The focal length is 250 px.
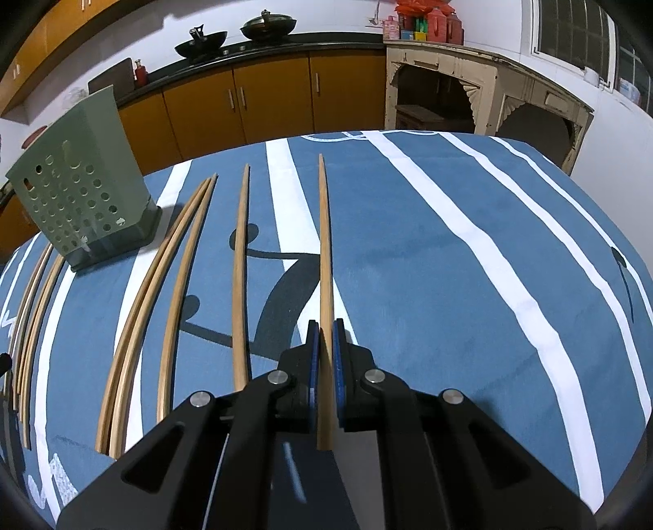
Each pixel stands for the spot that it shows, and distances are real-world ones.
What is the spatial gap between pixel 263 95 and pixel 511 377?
4.478ft

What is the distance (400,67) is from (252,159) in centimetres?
109.7

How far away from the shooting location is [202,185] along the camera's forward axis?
0.765 feet

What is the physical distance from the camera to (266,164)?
0.259 meters

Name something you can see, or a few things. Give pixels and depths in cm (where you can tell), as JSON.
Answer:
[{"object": "pale old cupboard", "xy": [469, 82], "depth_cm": 52.9}, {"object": "holder", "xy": [82, 183]}]

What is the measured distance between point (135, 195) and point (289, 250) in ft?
0.492

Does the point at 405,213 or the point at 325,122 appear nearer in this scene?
the point at 405,213

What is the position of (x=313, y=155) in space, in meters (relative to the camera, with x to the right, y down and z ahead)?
(-0.014, -0.125, 0.268)

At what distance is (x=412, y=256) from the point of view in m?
0.164

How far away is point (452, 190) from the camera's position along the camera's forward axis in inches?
8.61

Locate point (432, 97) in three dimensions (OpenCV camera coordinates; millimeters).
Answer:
(624, -983, 1141)

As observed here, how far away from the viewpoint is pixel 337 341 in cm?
10.4

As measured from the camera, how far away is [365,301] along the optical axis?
0.468ft

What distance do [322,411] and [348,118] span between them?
4.723 ft

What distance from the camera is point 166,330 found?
12.7 centimetres

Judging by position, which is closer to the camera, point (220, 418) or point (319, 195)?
point (220, 418)

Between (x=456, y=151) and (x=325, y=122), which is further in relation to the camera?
(x=325, y=122)

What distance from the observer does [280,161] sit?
0.857 feet
